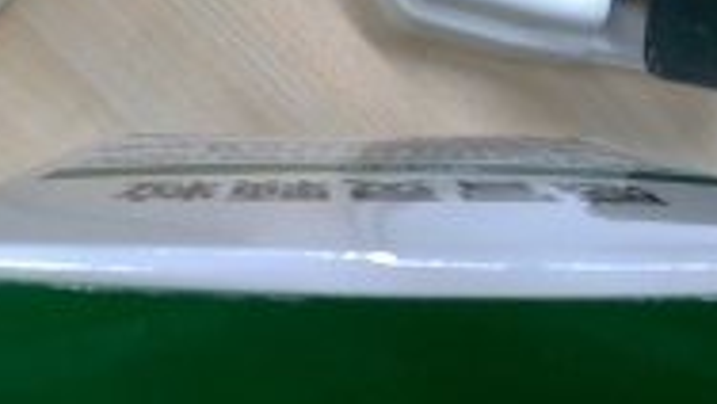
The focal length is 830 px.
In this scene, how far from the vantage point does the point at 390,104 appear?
0.685 feet

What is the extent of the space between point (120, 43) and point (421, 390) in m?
0.171

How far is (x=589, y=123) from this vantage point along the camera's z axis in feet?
0.702

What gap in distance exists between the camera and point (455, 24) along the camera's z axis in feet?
0.632

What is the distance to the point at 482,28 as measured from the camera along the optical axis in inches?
7.59

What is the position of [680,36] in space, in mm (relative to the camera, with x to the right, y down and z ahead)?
(64, -33, 171)

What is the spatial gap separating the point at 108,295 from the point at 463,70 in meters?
0.172

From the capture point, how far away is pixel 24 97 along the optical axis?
20.0 cm

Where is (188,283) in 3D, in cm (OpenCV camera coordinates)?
(-1.0, 0.5, 4.8)

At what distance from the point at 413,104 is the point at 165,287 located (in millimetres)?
166

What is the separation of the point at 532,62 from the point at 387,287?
0.171 m

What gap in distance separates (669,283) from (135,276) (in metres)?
0.031

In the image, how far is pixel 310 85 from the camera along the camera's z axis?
8.14 inches

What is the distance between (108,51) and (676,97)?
14.2 cm

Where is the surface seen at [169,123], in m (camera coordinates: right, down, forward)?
(-0.047, -0.019, 0.204)

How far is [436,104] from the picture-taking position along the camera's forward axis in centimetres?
21.0

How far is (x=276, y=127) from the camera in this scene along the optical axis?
207mm

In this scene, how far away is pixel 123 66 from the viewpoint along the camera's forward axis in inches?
7.96
